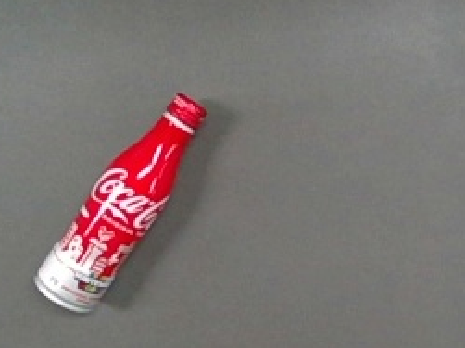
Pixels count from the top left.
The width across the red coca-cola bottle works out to 52 mm.
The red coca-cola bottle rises 51 mm from the table.
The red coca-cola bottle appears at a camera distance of 534 mm.
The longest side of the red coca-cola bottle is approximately 193 mm.
